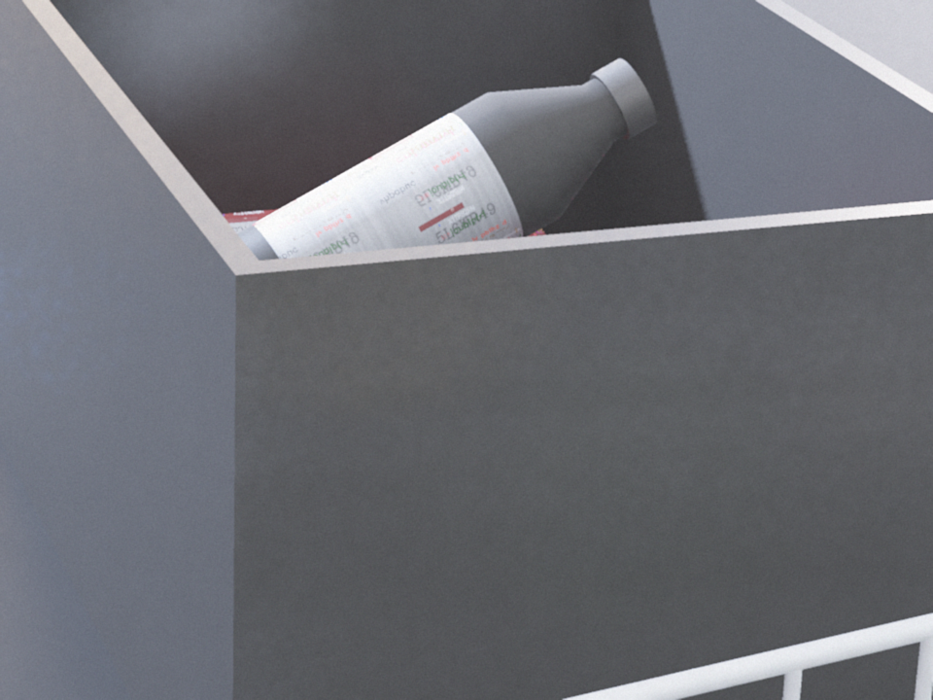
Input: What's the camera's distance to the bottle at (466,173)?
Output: 1165 mm
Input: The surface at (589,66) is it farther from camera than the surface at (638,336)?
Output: Yes
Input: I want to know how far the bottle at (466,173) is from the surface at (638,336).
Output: 217 mm
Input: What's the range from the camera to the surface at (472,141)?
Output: 1169 mm
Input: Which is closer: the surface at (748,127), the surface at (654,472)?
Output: The surface at (654,472)
